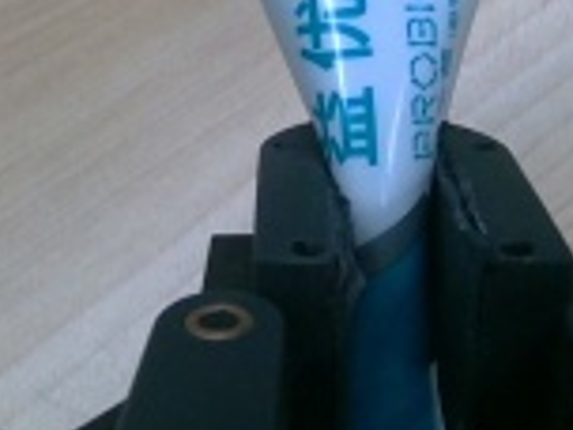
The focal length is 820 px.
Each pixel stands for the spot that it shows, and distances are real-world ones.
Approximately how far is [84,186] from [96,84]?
29 millimetres

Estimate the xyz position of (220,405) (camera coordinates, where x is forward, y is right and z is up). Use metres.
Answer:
(0.062, -0.005, -0.014)

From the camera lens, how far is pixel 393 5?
8.1cm

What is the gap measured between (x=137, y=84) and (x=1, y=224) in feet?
0.17

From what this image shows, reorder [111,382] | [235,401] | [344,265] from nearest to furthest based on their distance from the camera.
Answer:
[235,401], [344,265], [111,382]

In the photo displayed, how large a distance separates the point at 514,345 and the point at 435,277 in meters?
0.02

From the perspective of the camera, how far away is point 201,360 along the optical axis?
0.219ft

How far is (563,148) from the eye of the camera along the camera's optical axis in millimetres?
216

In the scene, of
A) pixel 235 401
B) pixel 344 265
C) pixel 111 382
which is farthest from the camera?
pixel 111 382

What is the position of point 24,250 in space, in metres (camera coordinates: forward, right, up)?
(0.220, -0.070, -0.009)

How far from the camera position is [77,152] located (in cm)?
22.4

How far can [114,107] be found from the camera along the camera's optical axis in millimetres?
225

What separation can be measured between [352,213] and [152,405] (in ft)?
0.11

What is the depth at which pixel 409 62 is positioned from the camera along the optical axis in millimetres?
83

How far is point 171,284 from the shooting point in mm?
216

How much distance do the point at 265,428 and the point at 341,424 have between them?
0.03 metres

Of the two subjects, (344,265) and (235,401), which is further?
(344,265)

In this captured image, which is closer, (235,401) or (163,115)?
(235,401)

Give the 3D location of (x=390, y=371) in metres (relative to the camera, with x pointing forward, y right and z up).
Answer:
(0.089, 0.011, -0.017)

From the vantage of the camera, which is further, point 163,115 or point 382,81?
point 163,115

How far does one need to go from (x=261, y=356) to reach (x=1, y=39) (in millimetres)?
191

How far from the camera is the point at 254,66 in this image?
225mm

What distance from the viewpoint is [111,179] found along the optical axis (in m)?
0.22
